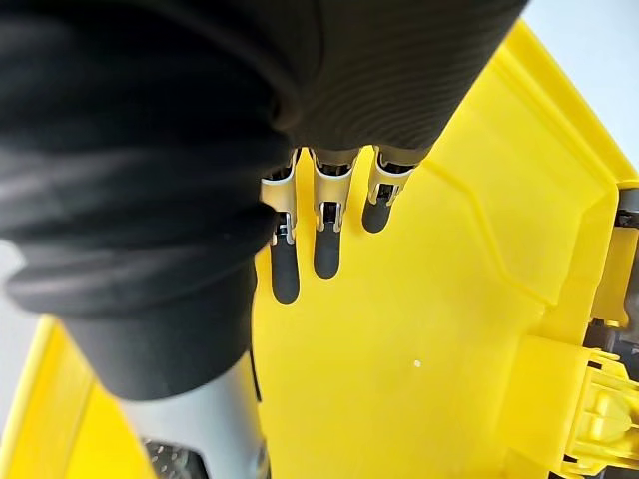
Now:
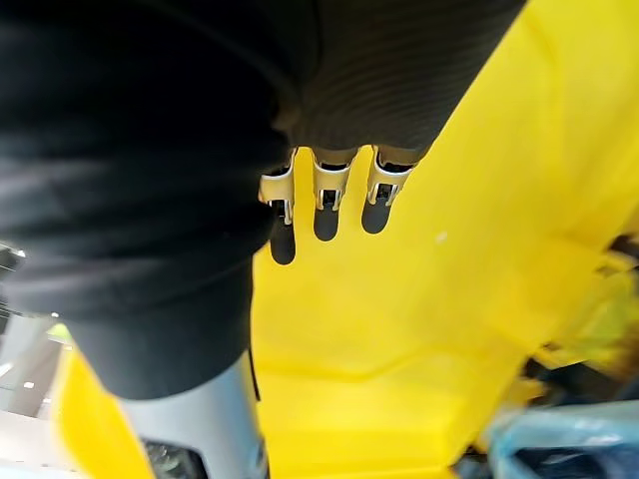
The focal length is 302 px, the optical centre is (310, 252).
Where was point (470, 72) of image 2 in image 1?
on the gripper
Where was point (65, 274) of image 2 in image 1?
on the gripper
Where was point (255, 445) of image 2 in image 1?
on the gripper
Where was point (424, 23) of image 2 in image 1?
on the gripper
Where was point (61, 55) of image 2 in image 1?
on the gripper
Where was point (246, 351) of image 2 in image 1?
on the gripper
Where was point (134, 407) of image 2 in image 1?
on the gripper
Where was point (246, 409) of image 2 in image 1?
on the gripper
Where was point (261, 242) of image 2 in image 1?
on the gripper
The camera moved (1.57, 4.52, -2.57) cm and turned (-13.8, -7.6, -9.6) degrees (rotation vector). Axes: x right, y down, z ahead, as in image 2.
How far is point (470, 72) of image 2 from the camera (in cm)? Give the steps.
Same point in image 1: it moves with the camera, so can't triangulate
Depth by eye ≈ 6.0 cm
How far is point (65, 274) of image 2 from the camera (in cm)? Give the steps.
Same point in image 1: it moves with the camera, so can't triangulate
Depth by eye ≈ 4.8 cm
